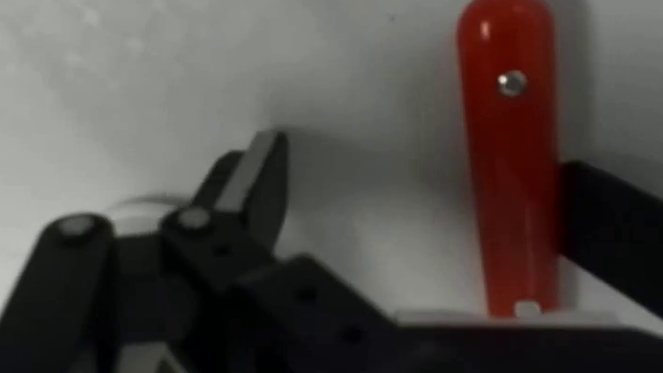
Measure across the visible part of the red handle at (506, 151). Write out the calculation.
True size ≈ 1.7 cm
Edge pixels: (469, 153), (556, 150)
Size in pixels = sqrt((556 - 469)^2 + (153 - 150)^2) = 87 px
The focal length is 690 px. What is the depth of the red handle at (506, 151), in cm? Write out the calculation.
Depth = focal length * true size / size in pixels = 690 * 1.7 / 87 = 13.5 cm
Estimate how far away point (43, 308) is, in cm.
9.5
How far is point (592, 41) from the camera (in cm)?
14.1
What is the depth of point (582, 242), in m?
0.149
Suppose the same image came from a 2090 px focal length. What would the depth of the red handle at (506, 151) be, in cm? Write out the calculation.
Depth = focal length * true size / size in pixels = 2090 * 1.7 / 87 = 40.8 cm
